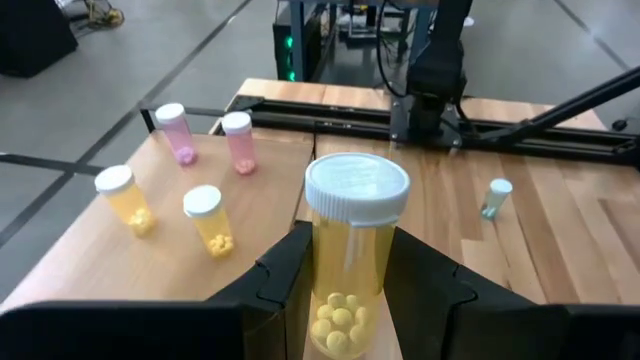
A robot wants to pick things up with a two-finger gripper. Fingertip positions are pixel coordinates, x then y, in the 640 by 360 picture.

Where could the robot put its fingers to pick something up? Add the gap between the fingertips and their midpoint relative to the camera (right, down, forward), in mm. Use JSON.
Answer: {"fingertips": [[477, 192], [510, 208]], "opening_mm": 47, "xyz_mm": [240, 25, 452]}

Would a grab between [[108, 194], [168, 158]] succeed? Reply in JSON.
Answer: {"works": false, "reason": "slips"}

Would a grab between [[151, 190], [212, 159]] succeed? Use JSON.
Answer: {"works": false, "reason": "finger_hits_object"}

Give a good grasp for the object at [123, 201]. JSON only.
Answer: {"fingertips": [[85, 231], [164, 175]]}

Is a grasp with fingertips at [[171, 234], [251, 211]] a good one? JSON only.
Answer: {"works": true}

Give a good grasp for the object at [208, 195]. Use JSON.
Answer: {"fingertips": [[187, 225], [236, 223]]}

